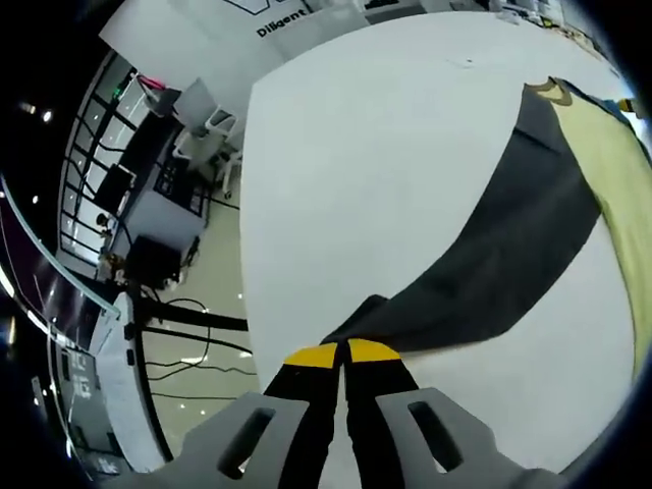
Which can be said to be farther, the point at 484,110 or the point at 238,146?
the point at 238,146

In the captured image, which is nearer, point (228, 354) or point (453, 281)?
point (453, 281)

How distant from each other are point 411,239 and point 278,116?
0.375m

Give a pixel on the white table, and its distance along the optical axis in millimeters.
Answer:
[409, 132], 223 millimeters

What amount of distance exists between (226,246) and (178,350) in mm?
1088

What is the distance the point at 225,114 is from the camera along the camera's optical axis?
139.1 centimetres

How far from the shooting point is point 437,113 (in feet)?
0.705

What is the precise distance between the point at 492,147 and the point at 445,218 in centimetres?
11.1

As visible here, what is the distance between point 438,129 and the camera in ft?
0.675

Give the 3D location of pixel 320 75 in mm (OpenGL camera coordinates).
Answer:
(-25, 399, -397)

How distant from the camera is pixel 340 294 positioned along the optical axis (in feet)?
0.622

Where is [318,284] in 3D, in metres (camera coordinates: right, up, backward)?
(-0.012, -0.038, -0.203)

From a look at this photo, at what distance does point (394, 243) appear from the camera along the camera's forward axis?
0.184 meters

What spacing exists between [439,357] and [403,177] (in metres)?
0.169

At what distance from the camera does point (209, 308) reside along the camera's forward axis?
4.459 ft

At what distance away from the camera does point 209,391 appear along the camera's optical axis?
109.6cm

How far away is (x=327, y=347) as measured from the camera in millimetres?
100

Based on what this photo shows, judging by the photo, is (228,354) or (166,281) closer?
(228,354)
